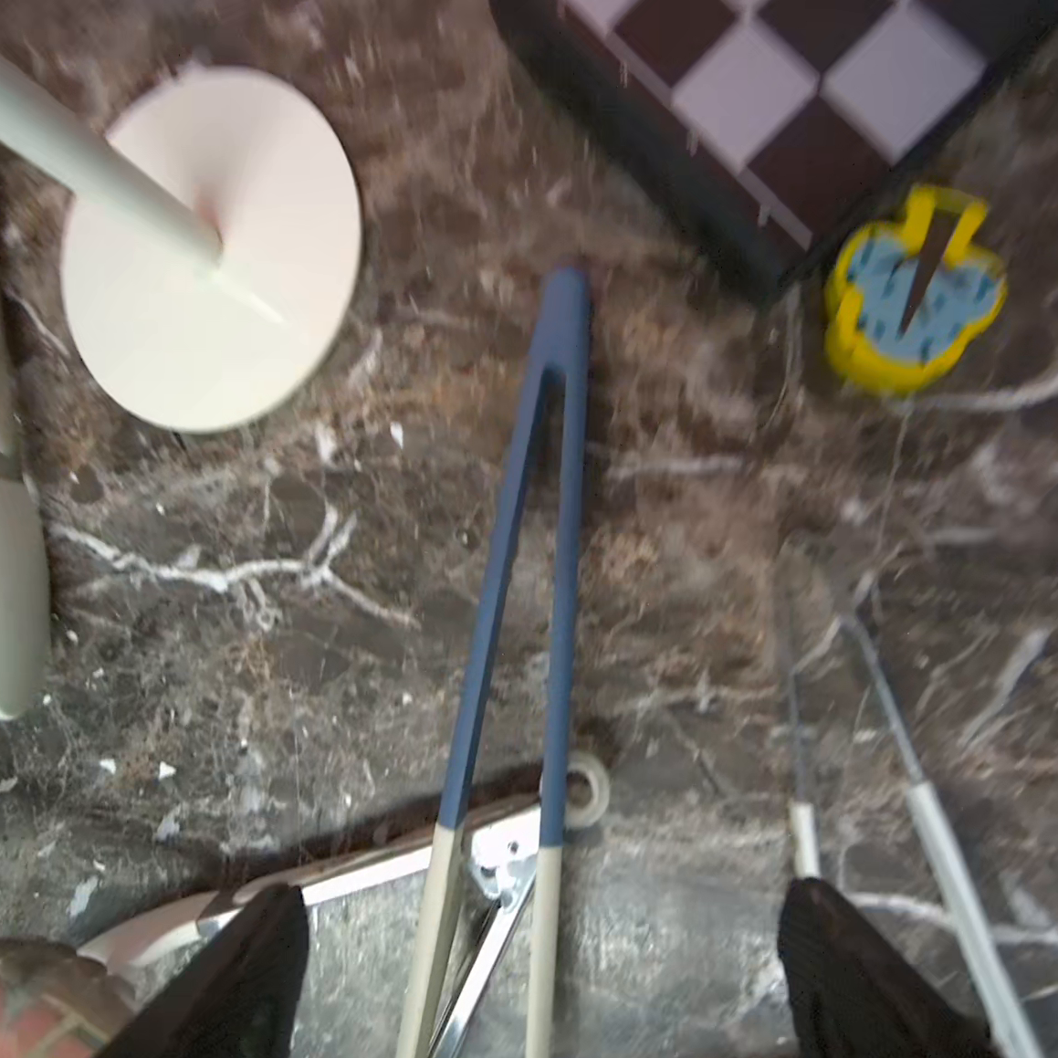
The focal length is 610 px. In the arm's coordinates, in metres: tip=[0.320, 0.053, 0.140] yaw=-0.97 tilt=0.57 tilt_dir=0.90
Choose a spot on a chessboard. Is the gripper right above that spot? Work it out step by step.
Chessboard: at (765, 108)
Going straight down, the gripper lands at: (605, 741)
Error right in the picture ≈ 0.053 m
Error up in the picture ≈ 0.190 m
Picture right, in the arm's axes = (cos(yaw), sin(yaw)) = (cos(-0.97), sin(-0.97)) = (0.565, -0.825)
Picture up, in the arm's axes = (-sin(yaw), cos(yaw)) = (0.825, 0.565)
Move = error right · picture right + error up · picture up = 0.053 · (0.565, -0.825) + 0.190 · (0.825, 0.565) = (0.187, 0.064) m
Goal = tip + move = (0.320, 0.053) + (0.187, 0.064) = (0.507, 0.117) m
Length of the move = √(0.187² + 0.064²) = 0.198 m
Lined up (within 0.02 m)? 0.198 ≥ 0.02, so no
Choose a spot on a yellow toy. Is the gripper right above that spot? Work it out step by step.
Yellow toy: at (911, 306)
Going straight down, the gripper lands at: (605, 741)
Error right in the picture ≈ 0.099 m
Error up in the picture ≈ 0.135 m
Picture right, in the arm's axes = (cos(yaw), sin(yaw)) = (cos(-0.97), sin(-0.97)) = (0.565, -0.825)
Picture up, in the arm's axes = (-sin(yaw), cos(yaw)) = (0.825, 0.565)
Move = error right · picture right + error up · picture up = 0.099 · (0.565, -0.825) + 0.135 · (0.825, 0.565) = (0.167, -0.005) m
Goal = tip + move = (0.320, 0.053) + (0.167, -0.005) = (0.487, 0.048) m
Length of the move = √(0.167² + (-0.005)²) = 0.167 m
Lined up (within 0.02 m)? 0.167 ≥ 0.02, so no
